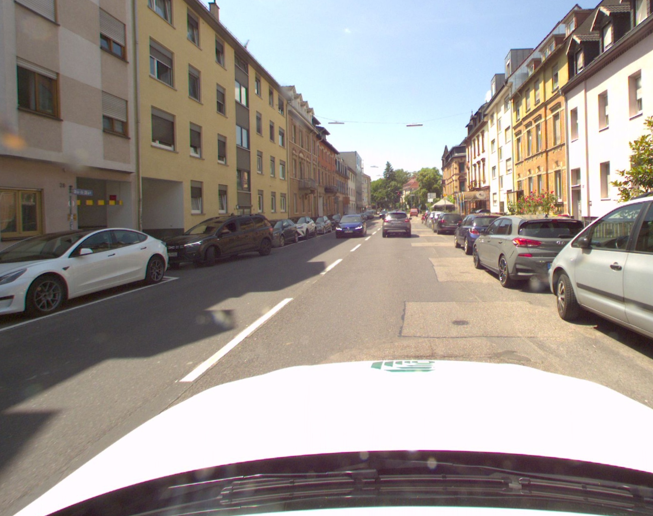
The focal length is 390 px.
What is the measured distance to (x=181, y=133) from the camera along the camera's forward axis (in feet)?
62.5

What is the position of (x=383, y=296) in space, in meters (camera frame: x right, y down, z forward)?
(1.06, 0.69, 7.12)

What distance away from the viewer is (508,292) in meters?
7.10

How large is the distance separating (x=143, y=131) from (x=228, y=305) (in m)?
12.0

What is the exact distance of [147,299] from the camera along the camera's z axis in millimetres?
8667

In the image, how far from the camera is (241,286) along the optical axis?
921cm

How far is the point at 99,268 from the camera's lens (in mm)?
8904

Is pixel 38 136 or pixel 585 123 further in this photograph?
pixel 585 123

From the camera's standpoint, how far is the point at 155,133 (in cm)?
1743

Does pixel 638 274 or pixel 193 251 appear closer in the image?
pixel 638 274

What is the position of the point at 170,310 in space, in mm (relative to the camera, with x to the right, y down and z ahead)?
(-2526, 822, 7344)

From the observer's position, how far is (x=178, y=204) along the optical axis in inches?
763

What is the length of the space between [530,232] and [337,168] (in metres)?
57.5

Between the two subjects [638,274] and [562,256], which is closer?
[638,274]

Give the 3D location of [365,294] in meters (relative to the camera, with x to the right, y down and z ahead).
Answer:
(0.76, 0.66, 7.37)

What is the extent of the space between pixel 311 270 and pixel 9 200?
8022 mm

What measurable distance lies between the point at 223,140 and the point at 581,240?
21882 mm

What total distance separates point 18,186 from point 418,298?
10996 mm

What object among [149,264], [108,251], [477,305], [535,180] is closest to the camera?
[477,305]

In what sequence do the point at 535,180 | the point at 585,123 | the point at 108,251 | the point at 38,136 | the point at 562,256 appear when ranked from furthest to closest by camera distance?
the point at 535,180, the point at 585,123, the point at 38,136, the point at 108,251, the point at 562,256

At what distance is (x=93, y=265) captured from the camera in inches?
345

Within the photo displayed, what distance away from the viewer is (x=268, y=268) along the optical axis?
1217 cm

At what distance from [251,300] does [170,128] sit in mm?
13432
